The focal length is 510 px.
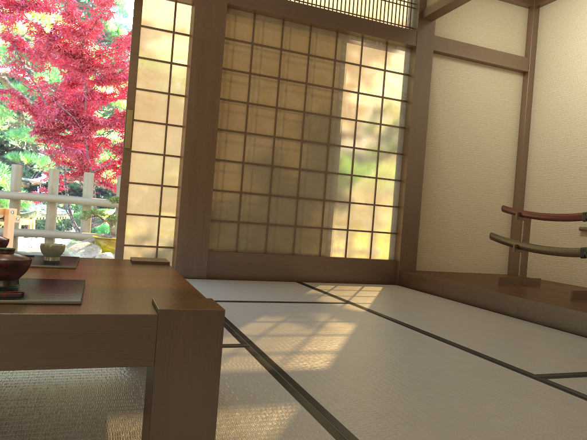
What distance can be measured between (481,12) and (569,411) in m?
4.47

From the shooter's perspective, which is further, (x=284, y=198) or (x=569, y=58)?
(x=569, y=58)

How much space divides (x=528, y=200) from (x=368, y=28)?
2.39 m

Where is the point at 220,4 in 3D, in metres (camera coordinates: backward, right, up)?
(-4.06, -0.58, 1.72)

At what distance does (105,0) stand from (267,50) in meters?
2.27

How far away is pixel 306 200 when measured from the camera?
14.7 feet

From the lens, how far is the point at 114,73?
670 centimetres

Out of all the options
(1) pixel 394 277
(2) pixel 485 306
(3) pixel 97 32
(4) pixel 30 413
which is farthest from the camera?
(3) pixel 97 32

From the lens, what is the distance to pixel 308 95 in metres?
4.45

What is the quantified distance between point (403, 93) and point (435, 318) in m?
2.47

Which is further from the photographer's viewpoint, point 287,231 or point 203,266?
point 287,231

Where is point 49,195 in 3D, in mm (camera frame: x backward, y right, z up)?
(-6091, -2922, 299)

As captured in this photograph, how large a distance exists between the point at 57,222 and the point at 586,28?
344 inches

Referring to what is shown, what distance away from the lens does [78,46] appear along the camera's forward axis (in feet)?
19.5

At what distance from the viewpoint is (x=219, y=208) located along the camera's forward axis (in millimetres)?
4201

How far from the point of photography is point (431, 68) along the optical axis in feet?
15.7

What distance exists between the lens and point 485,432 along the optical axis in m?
1.38

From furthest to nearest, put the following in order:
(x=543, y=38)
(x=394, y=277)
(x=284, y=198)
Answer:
(x=543, y=38) → (x=394, y=277) → (x=284, y=198)

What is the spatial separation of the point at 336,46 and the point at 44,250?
140 inches

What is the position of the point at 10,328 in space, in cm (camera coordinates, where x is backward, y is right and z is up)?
(-88, -49, -19)

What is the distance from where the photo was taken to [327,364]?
192 cm

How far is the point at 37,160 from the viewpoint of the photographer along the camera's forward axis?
9272 mm

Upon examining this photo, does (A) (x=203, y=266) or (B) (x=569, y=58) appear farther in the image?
(B) (x=569, y=58)
